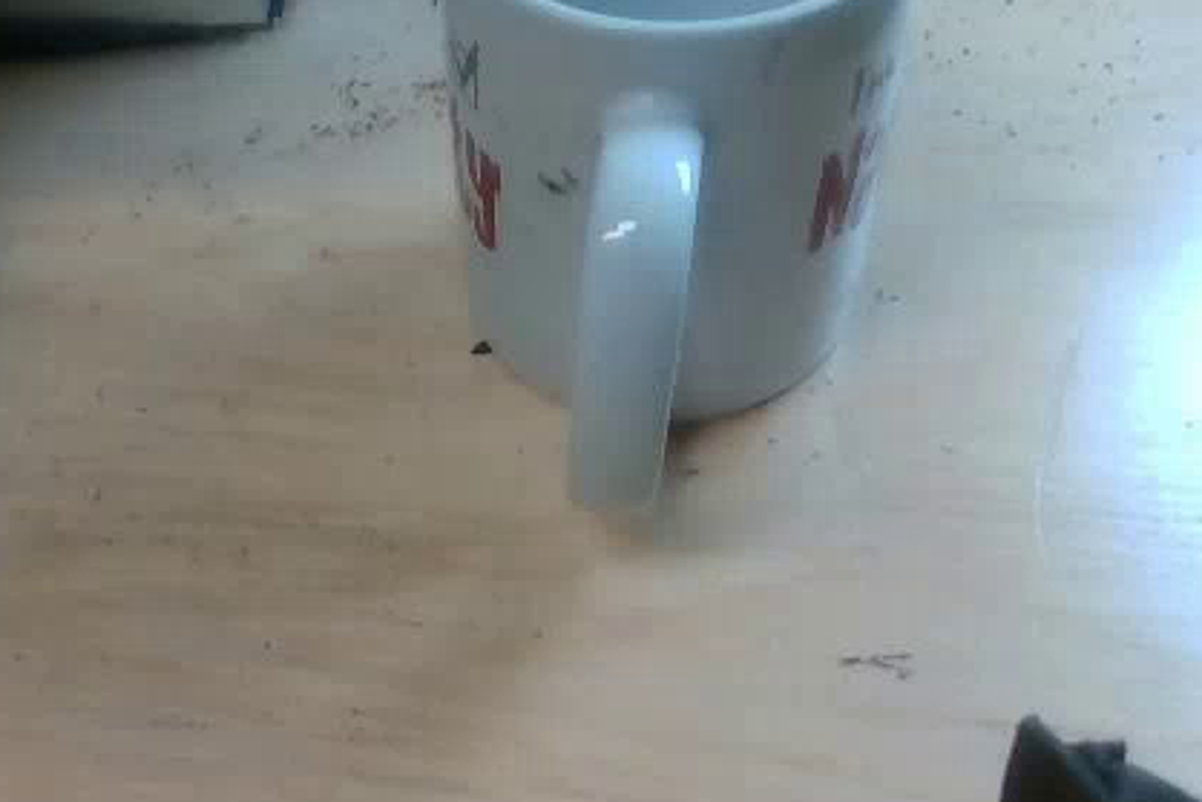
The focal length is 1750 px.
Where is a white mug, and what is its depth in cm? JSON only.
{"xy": [680, 102], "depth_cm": 27.5}
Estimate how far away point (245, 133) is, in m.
0.402
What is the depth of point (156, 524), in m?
0.336
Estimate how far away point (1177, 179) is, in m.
0.369
